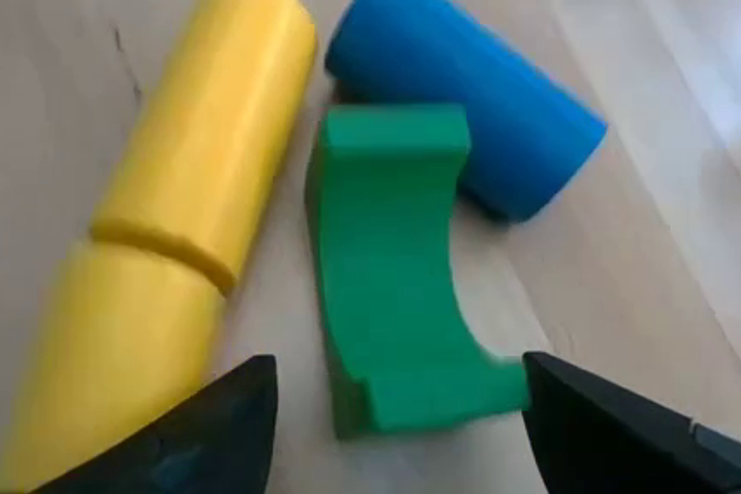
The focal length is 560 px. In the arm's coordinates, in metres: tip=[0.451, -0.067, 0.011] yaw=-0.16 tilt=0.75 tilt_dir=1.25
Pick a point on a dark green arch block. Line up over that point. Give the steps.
Dark green arch block: pixel (417, 380)
Spot straight below the gripper: (393, 384)
Error right in the image ≈ -0.001 m
Error up in the image ≈ -0.003 m
Image right, in the arm's axes = (cos(yaw), sin(yaw)) = (cos(-0.16), sin(-0.16)) = (0.987, -0.159)
Image up, in the arm's axes = (-sin(yaw), cos(yaw)) = (0.159, 0.987)
Move = error right × image right + error up × image up = -0.001 × (0.987, -0.159) + (-0.003) × (0.159, 0.987) = (-0.001, -0.003) m
New position = tip + move = (0.451, -0.067) + (-0.001, -0.003) = (0.450, -0.070) m
Distance to move = √((-0.001)² + (-0.003)²) = 0.003 m
Lined up before moving (within 0.02 m)? 0.003 < 0.02, so yes
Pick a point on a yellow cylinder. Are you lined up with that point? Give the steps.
Yellow cylinder: pixel (152, 270)
Spot straight below the gripper: (393, 384)
Error right in the image ≈ -0.045 m
Error up in the image ≈ 0.013 m
Image right, in the arm's axes = (cos(yaw), sin(yaw)) = (cos(-0.16), sin(-0.16)) = (0.987, -0.159)
Image up, in the arm's axes = (-sin(yaw), cos(yaw)) = (0.159, 0.987)
Move = error right × image right + error up × image up = -0.045 × (0.987, -0.159) + 0.013 × (0.159, 0.987) = (-0.042, 0.020) m
New position = tip + move = (0.451, -0.067) + (-0.042, 0.020) = (0.409, -0.047) m
Distance to move = √((-0.042)² + 0.020²) = 0.047 m
Lined up (within 0.02 m)? 0.047 ≥ 0.02, so no
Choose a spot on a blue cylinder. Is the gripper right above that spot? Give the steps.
Blue cylinder: pixel (413, 52)
Spot straight below the gripper: (393, 384)
Error right in the image ≈ 0.002 m
Error up in the image ≈ 0.068 m
Image right, in the arm's axes = (cos(yaw), sin(yaw)) = (cos(-0.16), sin(-0.16)) = (0.987, -0.159)
Image up, in the arm's axes = (-sin(yaw), cos(yaw)) = (0.159, 0.987)
Move = error right × image right + error up × image up = 0.002 × (0.987, -0.159) + 0.068 × (0.159, 0.987) = (0.013, 0.067) m
New position = tip + move = (0.451, -0.067) + (0.013, 0.067) = (0.464, 0.000) m
Distance to move = √(0.013² + 0.067²) = 0.068 m
Lined up (within 0.02 m)? 0.068 ≥ 0.02, so no
